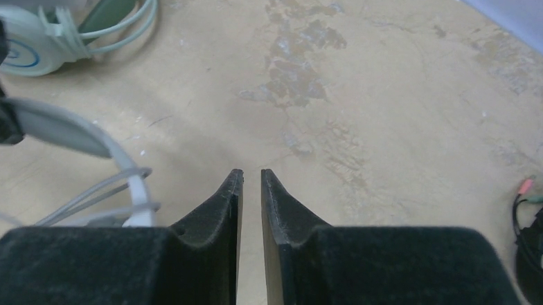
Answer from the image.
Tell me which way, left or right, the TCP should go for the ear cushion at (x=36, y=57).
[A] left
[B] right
[A]
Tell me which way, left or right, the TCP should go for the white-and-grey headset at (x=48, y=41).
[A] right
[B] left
[B]
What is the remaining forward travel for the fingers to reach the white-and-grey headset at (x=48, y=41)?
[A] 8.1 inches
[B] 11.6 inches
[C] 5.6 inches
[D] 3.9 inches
[A]
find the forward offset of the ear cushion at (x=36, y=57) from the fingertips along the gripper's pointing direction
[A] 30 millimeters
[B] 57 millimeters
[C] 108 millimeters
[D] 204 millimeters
[D]
